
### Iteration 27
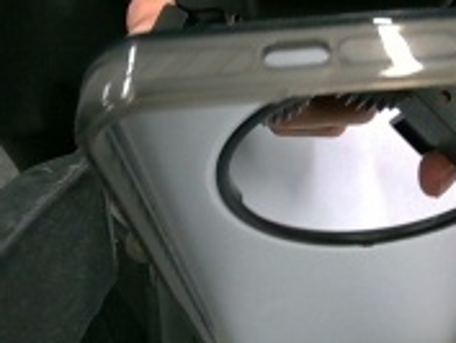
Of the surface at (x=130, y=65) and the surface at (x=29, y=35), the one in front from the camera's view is the surface at (x=130, y=65).

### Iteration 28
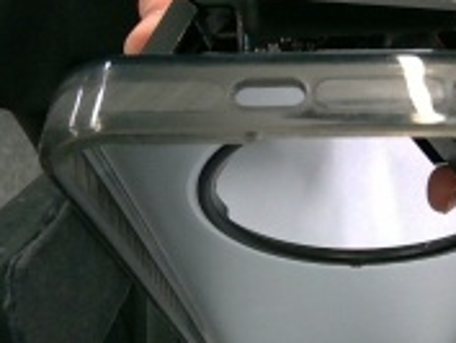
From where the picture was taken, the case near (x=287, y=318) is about 11 cm away.
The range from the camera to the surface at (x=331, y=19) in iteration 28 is 12 cm.
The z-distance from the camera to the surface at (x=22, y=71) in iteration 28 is 33 cm.
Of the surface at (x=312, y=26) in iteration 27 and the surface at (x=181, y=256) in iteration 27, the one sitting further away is the surface at (x=181, y=256) in iteration 27.
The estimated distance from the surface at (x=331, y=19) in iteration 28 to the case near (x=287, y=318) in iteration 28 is 6 cm.
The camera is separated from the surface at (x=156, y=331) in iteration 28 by 12 cm.
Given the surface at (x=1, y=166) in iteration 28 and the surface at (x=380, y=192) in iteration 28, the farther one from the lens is the surface at (x=1, y=166) in iteration 28.
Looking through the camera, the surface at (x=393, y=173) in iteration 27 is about 31 cm away.
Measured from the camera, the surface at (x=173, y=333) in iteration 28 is 12 cm away.
